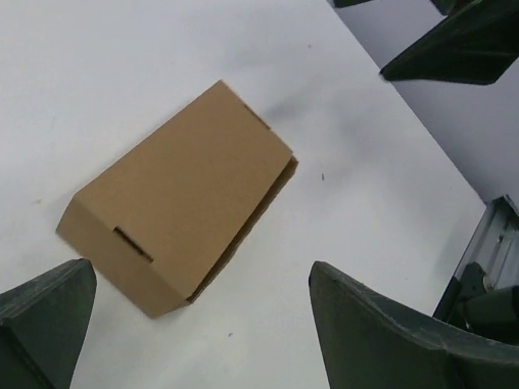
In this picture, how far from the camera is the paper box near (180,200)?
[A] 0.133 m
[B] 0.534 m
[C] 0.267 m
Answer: C
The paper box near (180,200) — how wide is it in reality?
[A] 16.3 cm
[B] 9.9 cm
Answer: B
